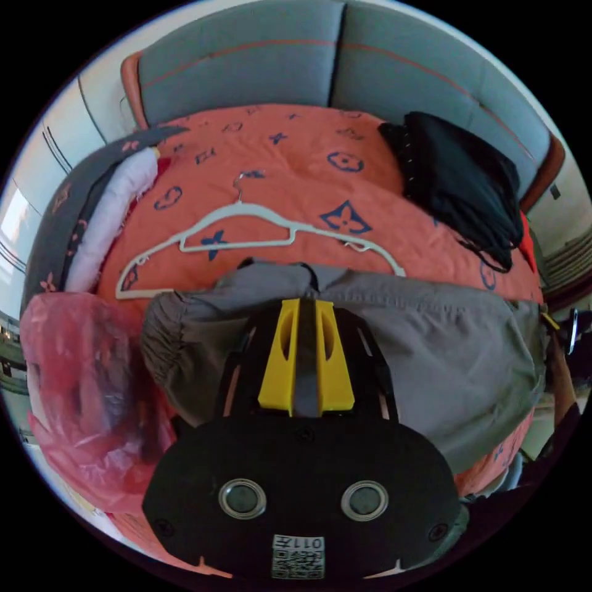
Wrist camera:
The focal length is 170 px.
For the log: distance between pixel column 205, row 190 and pixel column 384, row 211 (millimeters)? 333
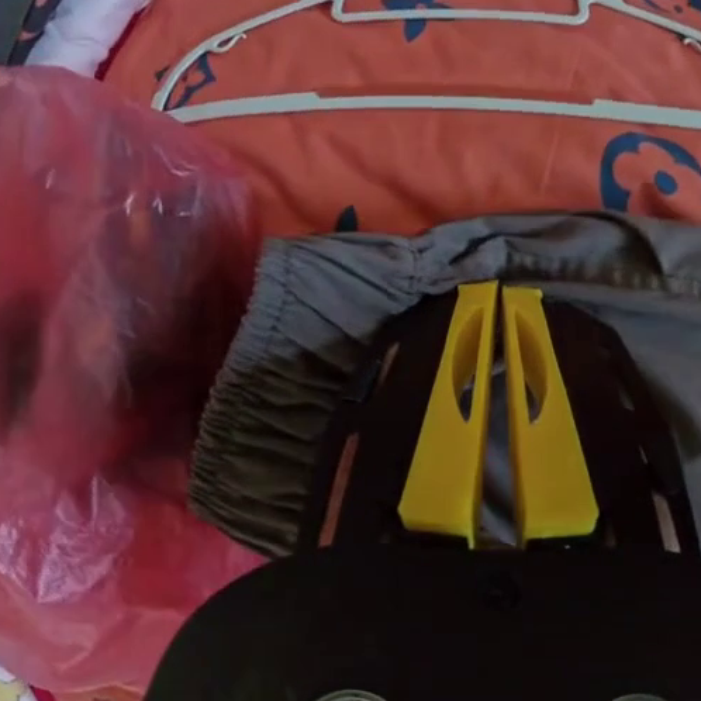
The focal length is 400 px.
For the log: distance between pixel column 148, row 196 and pixel column 355, row 149 (millimeters)? 118
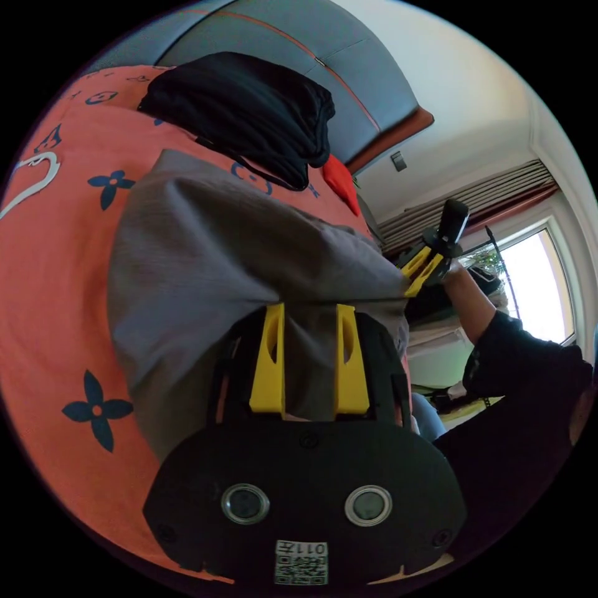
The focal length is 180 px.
For the log: distance between pixel column 332, row 453 and pixel column 385, row 379 (millimeters)? 41
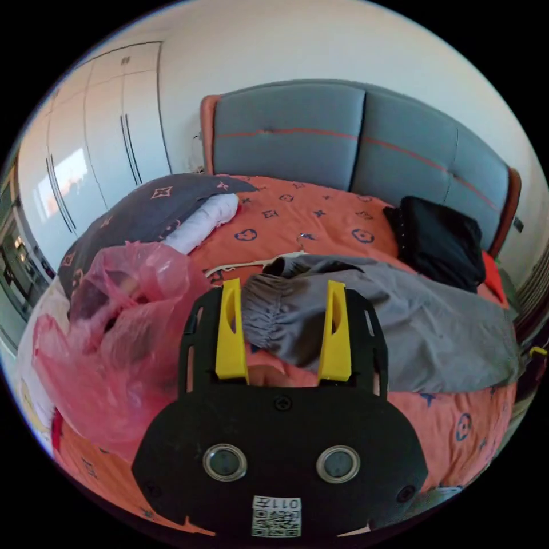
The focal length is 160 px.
For the log: distance between pixel column 263, row 214 and pixel column 244, row 271 (millimeters)? 317
